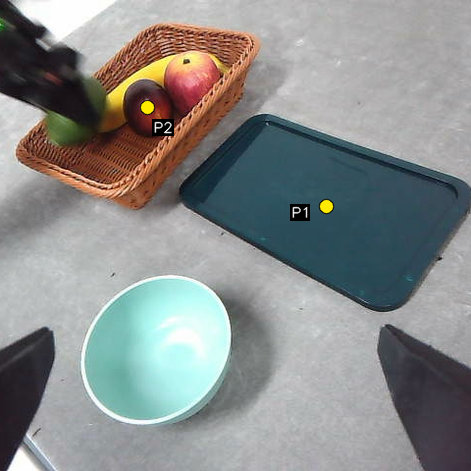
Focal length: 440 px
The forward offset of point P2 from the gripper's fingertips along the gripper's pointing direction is 439 mm.
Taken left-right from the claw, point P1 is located 111 mm right.
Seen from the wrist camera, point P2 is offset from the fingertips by 81 mm left.
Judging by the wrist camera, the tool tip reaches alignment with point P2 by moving up.
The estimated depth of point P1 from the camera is 447 mm.
